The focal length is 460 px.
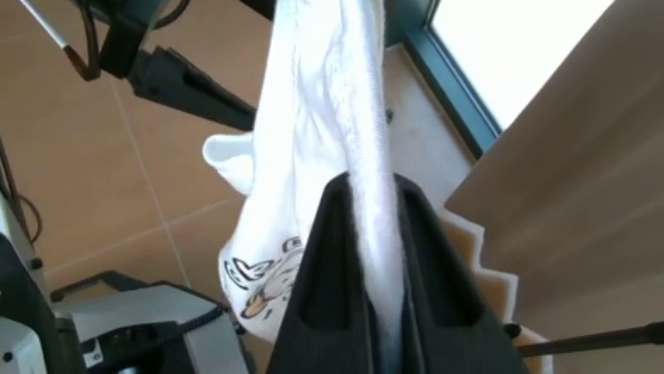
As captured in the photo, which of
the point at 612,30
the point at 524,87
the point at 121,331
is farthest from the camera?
the point at 524,87

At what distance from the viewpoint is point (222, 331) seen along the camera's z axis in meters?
0.97

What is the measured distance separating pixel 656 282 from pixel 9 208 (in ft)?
3.00

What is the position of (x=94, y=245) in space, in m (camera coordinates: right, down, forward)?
(-0.658, 0.164, 1.245)

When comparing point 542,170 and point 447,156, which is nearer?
point 542,170

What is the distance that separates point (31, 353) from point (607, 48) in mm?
848

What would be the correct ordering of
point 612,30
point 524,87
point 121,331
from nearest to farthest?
point 612,30 < point 121,331 < point 524,87

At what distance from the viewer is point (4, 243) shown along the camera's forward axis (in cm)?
39.7

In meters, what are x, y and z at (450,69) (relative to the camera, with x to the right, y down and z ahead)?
(0.415, -0.409, 1.574)

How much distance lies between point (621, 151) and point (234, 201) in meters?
0.97

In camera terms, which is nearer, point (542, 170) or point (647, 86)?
point (647, 86)

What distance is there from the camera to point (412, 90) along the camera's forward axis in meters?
1.59

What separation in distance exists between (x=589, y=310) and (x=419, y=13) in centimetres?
108.5

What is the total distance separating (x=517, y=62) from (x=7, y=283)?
4.348 feet

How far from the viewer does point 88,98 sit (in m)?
1.42

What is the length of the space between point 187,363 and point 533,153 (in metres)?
0.87

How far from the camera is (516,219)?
1136mm

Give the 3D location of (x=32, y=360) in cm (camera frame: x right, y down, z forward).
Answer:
(-25.0, 14.5, 36.9)

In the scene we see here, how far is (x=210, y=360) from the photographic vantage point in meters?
0.95

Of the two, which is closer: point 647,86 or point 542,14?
point 647,86

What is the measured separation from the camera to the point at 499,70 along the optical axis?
141.0 cm

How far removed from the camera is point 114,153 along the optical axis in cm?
135.6

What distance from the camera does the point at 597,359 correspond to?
3.343 ft
